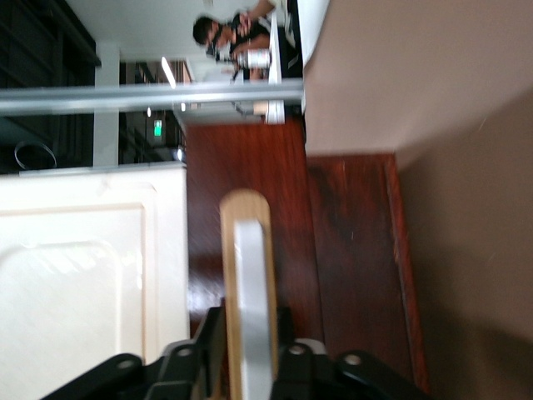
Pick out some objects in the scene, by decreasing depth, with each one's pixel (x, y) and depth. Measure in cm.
metal rail: [124, 97]; 71.4 cm
dark wooden cabinet: [342, 264]; 29.7 cm
white cabinet door: [93, 264]; 29.1 cm

